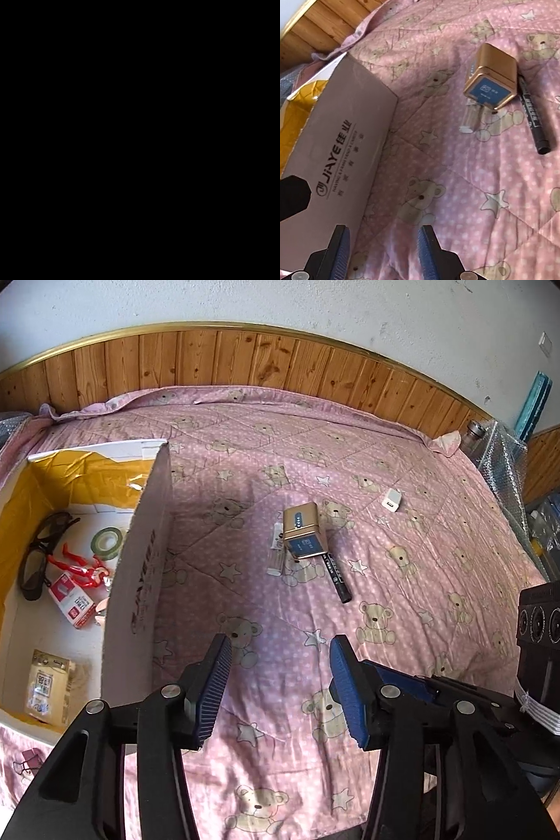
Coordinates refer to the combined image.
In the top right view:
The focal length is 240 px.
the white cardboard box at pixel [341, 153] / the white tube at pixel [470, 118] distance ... 16.6 cm
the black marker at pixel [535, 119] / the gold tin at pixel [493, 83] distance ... 5.6 cm
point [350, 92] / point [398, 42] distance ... 26.6 cm
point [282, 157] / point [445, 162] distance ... 34.3 cm
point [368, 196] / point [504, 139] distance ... 19.2 cm
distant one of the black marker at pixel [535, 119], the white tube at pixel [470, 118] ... The white tube
